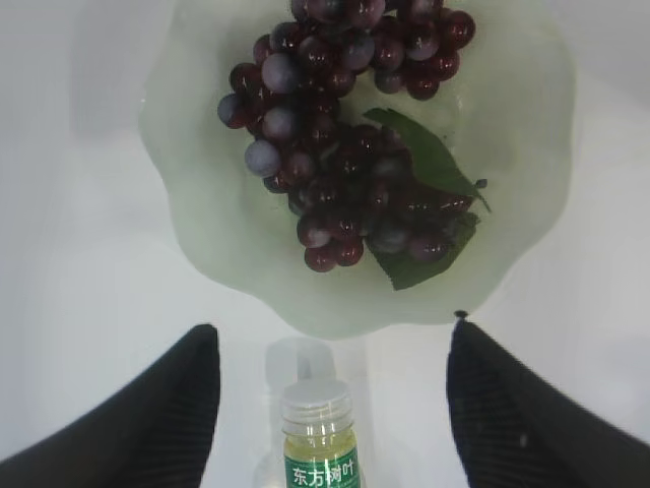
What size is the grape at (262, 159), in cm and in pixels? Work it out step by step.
Physical size ≈ 1.8 cm
Opposite edges: (249, 145), (275, 172)
Size in pixels = sqrt((275 - 249)^2 + (172 - 145)^2) = 37 px
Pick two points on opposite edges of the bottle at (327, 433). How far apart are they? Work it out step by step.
Physical size ≈ 3.6 cm
Opposite edges: (286, 437), (354, 432)
Size in pixels = sqrt((354 - 286)^2 + (437 - 432)^2) = 68 px
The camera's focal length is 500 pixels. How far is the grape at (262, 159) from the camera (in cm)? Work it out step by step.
Depth = focal length * physical size / size in pixels = 500 * 1.8 / 37 = 24.3 cm
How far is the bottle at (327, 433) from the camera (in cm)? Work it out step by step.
Depth = focal length * physical size / size in pixels = 500 * 3.6 / 68 = 26.5 cm
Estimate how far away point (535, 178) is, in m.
0.27
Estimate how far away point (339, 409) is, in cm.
26.5
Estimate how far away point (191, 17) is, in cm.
24.9
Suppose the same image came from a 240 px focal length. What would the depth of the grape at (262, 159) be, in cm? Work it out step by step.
Depth = focal length * physical size / size in pixels = 240 * 1.8 / 37 = 11.7 cm
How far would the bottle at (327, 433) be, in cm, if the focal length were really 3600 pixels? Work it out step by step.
Depth = focal length * physical size / size in pixels = 3600 * 3.6 / 68 = 190.6 cm
